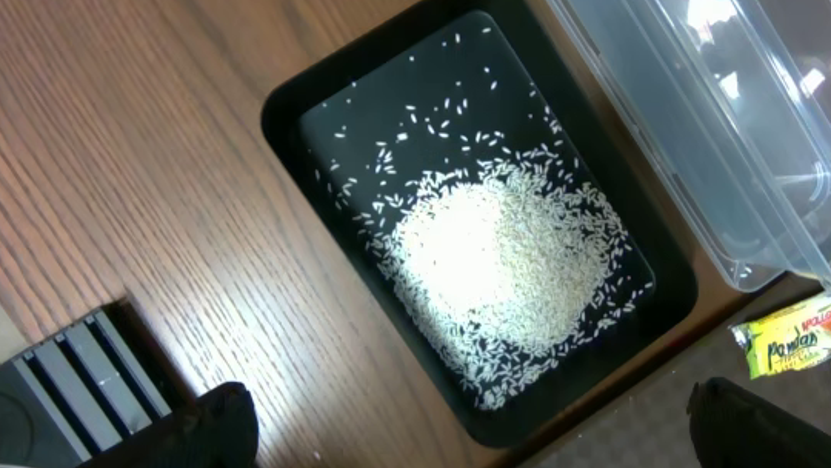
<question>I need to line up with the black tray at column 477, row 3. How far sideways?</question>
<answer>0.2 inches to the right</answer>
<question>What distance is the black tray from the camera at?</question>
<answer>13.8 inches</answer>
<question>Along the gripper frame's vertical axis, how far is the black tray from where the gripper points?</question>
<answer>2.4 inches up</answer>
